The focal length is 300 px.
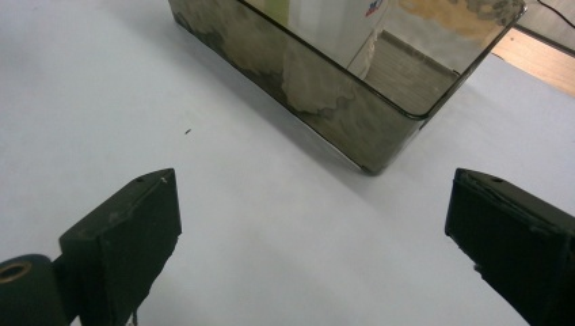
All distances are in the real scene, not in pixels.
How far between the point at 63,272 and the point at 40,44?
1.050 feet

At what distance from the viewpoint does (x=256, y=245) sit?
0.651 feet

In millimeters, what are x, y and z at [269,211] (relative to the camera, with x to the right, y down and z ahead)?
(-13, 35, 210)

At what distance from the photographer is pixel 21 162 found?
0.724ft

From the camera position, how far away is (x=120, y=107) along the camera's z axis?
248 mm

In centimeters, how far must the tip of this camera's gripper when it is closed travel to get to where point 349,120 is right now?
9.8

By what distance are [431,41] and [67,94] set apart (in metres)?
0.333

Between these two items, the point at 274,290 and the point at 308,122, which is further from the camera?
the point at 308,122

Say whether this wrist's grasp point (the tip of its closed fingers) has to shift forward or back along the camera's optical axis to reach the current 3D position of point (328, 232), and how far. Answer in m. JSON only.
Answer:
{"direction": "forward", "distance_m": 0.092}

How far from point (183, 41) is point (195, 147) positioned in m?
0.123

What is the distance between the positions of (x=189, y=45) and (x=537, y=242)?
0.297 metres

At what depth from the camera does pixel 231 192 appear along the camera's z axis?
0.216 m

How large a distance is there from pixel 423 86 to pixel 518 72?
103mm

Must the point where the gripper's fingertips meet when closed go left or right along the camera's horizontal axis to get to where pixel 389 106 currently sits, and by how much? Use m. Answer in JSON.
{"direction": "right", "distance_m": 0.048}

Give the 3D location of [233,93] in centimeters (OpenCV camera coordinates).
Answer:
(-4.7, -6.1, 25.9)

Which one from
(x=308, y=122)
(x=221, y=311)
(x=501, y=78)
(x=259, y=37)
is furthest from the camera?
(x=501, y=78)

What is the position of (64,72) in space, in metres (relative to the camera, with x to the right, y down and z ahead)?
(-0.200, -0.081, 0.263)

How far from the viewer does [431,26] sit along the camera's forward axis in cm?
27.0

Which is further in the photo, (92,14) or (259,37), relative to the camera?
(92,14)

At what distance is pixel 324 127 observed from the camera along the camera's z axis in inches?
8.88

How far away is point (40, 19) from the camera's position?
0.294 m

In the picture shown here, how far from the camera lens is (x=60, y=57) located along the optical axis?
272 mm

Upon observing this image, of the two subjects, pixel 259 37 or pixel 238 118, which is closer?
pixel 259 37

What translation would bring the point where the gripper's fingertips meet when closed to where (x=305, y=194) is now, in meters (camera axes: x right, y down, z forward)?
(0.005, 0.017, 0.105)

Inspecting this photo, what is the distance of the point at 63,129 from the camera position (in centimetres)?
23.6

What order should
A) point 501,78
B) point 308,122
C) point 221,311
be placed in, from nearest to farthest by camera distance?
1. point 221,311
2. point 308,122
3. point 501,78

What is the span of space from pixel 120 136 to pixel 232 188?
103 mm
